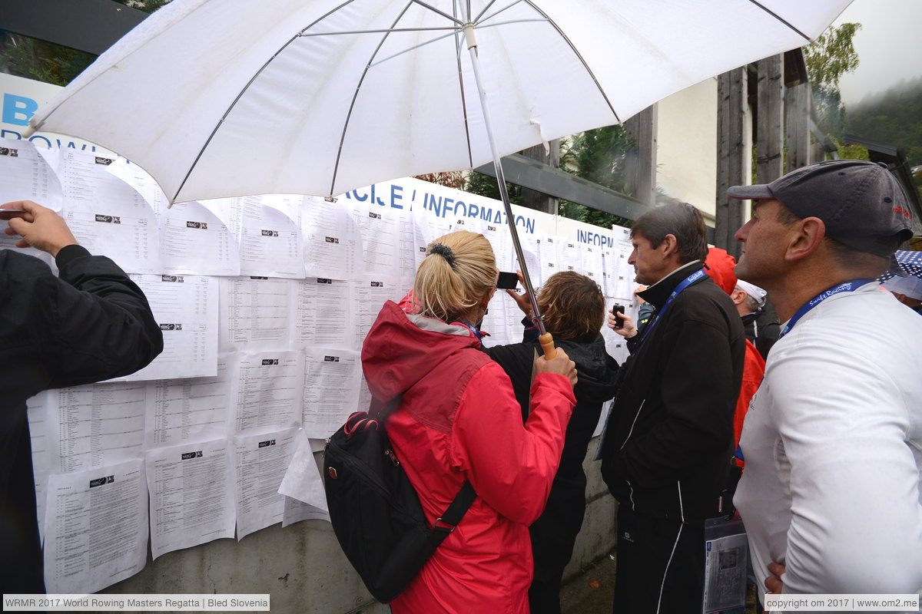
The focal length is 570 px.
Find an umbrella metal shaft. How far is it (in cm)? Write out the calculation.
Position in the image: (502, 180)
Edges: (466, 26), (538, 332)
Span in the image = √((538 - 466)² + (332 - 26)²) = 314 px
Real span ≈ 68.6 cm
Depth = focal length × real span / span in the image = 570 × 68.6 / 314 = 124.5 cm
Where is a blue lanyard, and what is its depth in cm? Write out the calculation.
Position in the image: (820, 299)
Edges: (778, 335), (871, 279)
Span in the image = √((871 - 778)² + (335 - 279)²) = 109 px
Real span ≈ 17.7 cm
Depth = focal length × real span / span in the image = 570 × 17.7 / 109 = 92.6 cm
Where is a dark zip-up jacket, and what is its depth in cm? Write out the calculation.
Position in the image: (678, 404)
Edges: (658, 516), (700, 262)
Span in the image = √((700 - 658)² + (516 - 262)²) = 257 px
Real span ≈ 62.3 cm
Depth = focal length × real span / span in the image = 570 × 62.3 / 257 = 138.2 cm
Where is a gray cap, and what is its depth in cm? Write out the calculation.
Position in the image: (844, 203)
Edges: (730, 188), (911, 219)
Span in the image = √((911 - 730)² + (219 - 188)²) = 184 px
Real span ≈ 29.4 cm
Depth = focal length × real span / span in the image = 570 × 29.4 / 184 = 91.1 cm
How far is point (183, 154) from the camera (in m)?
1.05
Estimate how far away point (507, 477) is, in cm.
103.1
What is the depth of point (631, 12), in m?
1.23
